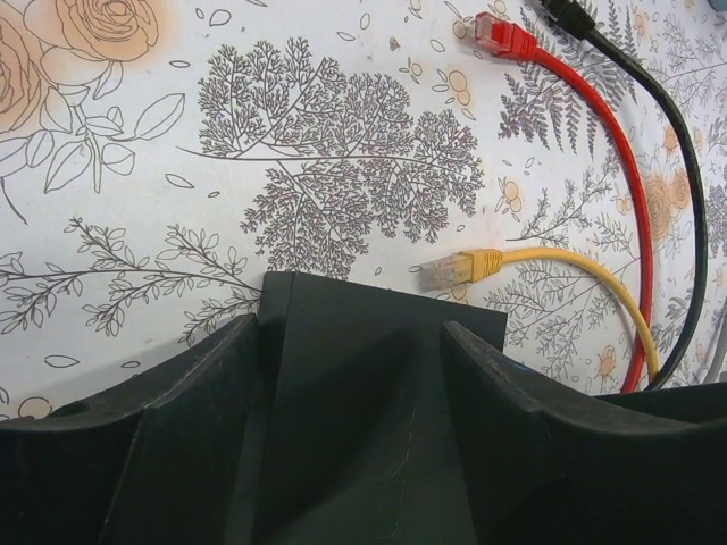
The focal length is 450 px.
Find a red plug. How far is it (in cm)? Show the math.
Pixel: (503, 39)
Edge pixels: (496, 56), (510, 23)
Span in pixels = √((510 - 496)² + (56 - 23)²) = 36 px
Real span ≈ 1.6 cm
Depth = focal length · real span / span in pixels = 450 · 1.6 / 36 = 20.0 cm
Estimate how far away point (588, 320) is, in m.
0.26
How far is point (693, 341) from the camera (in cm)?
34.0
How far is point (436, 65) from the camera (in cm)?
19.7
